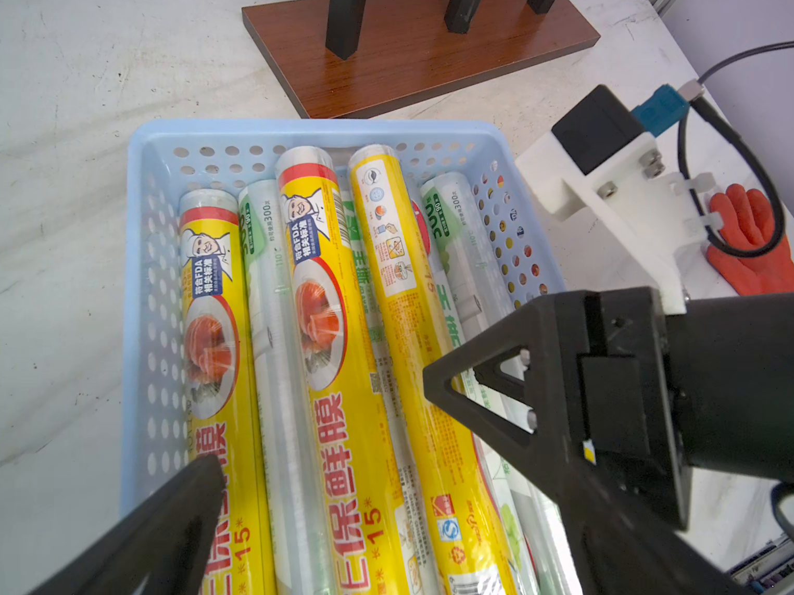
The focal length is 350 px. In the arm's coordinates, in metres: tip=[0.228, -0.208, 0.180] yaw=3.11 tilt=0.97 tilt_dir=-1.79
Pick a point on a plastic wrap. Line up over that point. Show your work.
Plastic wrap: pixel (321, 349)
Spot straight below the gripper: (351, 474)
Gap right in the picture ≈ -0.020 m
Gap up in the picture ≈ 0.055 m
Picture right, in the arm's axes = (cos(yaw), sin(yaw)) = (cos(3.11), sin(3.11)) = (-1.000, 0.032)
Picture up, in the arm's axes = (-sin(yaw), cos(yaw)) = (-0.032, -1.000)
Move = gap right × picture right + gap up × picture up = -0.020 × (-1.000, 0.032) + 0.055 × (-0.032, -1.000) = (0.018, -0.056) m
Goal = tip + move = (0.228, -0.208) + (0.018, -0.056) = (0.246, -0.264) m
Length of the move = √(0.018² + (-0.056)²) = 0.059 m
Lined up before the move (within 0.02 m)? 0.059 ≥ 0.02, so no
